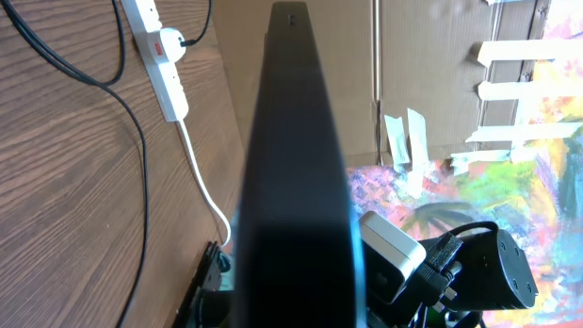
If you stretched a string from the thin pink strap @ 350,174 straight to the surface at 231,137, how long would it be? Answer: Not in view
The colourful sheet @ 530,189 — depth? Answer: 98.7 centimetres
